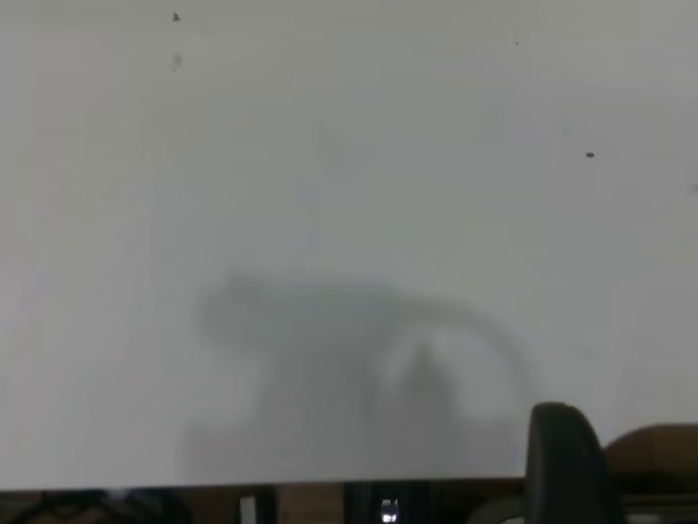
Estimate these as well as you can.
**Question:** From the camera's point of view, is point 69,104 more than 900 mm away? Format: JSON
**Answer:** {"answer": false}

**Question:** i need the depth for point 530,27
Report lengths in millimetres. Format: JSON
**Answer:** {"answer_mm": 407}

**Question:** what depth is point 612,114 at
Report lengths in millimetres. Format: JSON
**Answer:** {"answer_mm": 404}

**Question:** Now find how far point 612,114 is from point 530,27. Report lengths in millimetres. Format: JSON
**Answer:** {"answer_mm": 59}

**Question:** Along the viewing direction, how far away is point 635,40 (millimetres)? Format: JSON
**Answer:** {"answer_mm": 405}

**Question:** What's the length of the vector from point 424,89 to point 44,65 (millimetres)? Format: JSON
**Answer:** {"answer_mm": 184}

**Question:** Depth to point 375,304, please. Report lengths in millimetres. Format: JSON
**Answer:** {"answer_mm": 403}

